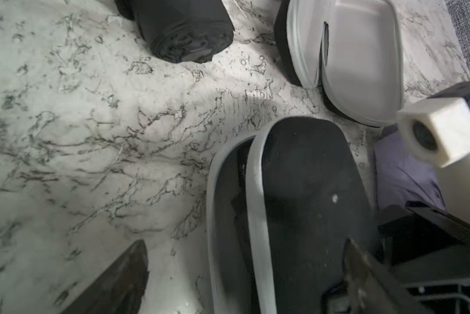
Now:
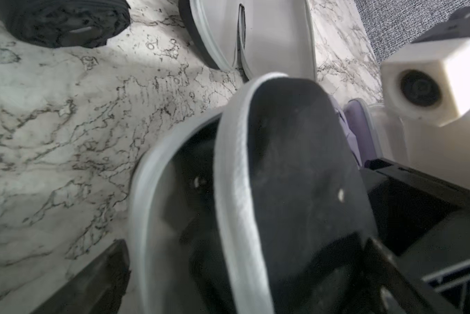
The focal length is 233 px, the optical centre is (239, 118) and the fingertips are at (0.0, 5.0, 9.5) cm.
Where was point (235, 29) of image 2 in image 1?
[318, 47]
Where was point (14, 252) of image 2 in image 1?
[139, 223]
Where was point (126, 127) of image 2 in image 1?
[220, 133]
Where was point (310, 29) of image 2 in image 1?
[399, 48]
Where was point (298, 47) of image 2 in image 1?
[383, 67]
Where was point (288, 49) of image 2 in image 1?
[372, 68]
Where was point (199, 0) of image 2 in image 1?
[296, 24]
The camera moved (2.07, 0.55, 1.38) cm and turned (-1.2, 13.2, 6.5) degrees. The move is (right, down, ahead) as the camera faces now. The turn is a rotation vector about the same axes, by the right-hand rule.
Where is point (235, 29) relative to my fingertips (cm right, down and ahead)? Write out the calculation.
Match in image 1: (318, 47)
Lens distortion: small
Corrected for the turn = (318, 47) rotated by (1.2, -13.2, -6.5) degrees = (254, 40)
Parallax in x = 254 - 235 = 19 px
Pixels from centre = 254 - 239 = 15 px
Depth = (focal length · move right - pixels from centre · move ahead) / parallax = (233 · 2.07 - 15 · 1.38) / 19 = (482.31 - 20.7) / 19 = 461.61 / 19 = 24.3 cm
Right of the camera ≈ -0.4 cm
Down from the camera ≈ -8.7 cm
From the fingertips = (right, down, depth) - fingertips = (-0.4, -8.7, 24.3) - (0.0, 5.0, 9.5) = (-0.4, -13.7, 14.8) cm
Would closing now pinch that exact spot? no
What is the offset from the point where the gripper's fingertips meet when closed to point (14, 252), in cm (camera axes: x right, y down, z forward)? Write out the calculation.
Match in image 1: (139, 223)
Lens distortion: small
Corrected for the turn = (139, 223) rotated by (1.2, -13.2, -6.5) degrees = (84, 246)
Parallax in x = 84 - 14 = 70 px
Pixels from centre = 84 - 239 = -155 px
Depth = (focal length · move right - pixels from centre · move ahead) / parallax = (233 · 2.07 - (-155) · 1.38) / 70 = (482.31 - (-213.9)) / 70 = 696.21 / 70 = 9.9 cm
Right of the camera ≈ -9.7 cm
Down from the camera ≈ 5.3 cm
From the fingertips = (right, down, depth) - fingertips = (-9.7, 5.3, 9.9) - (0.0, 5.0, 9.5) = (-9.7, 0.3, 0.4) cm
Would closing now pinch that exact spot? no
